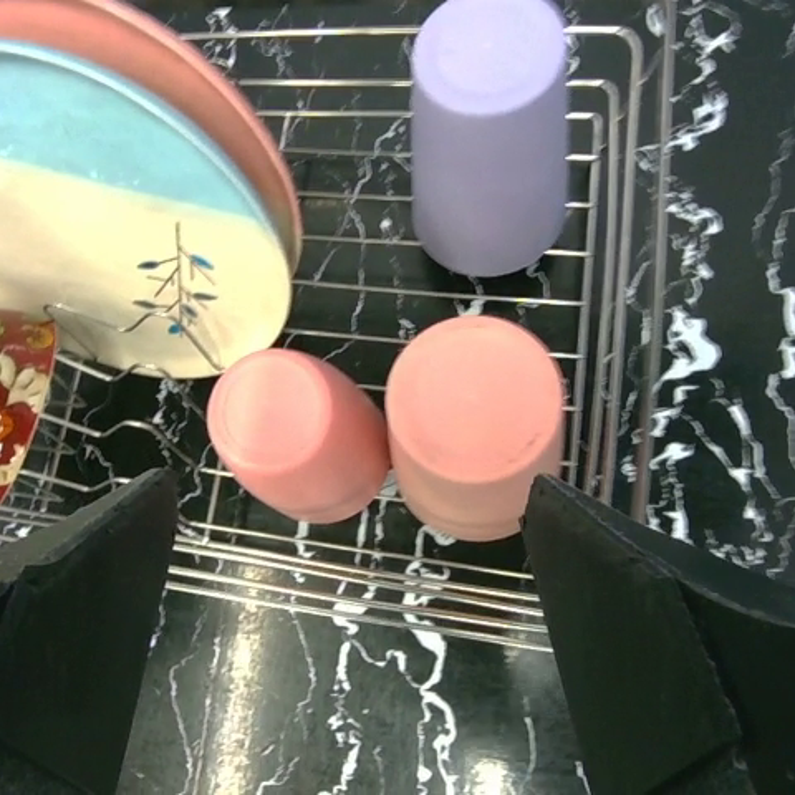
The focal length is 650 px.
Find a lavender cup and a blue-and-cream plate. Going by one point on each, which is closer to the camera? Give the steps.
Lavender cup: pixel (489, 100), depth: about 24.9 cm
Blue-and-cream plate: pixel (52, 186), depth: about 29.5 cm
Depths: 24.9 < 29.5
Answer: lavender cup
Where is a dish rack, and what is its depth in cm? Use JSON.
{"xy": [383, 570], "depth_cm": 36.9}
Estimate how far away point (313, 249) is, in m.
0.423
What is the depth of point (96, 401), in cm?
42.9
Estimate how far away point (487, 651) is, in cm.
34.9
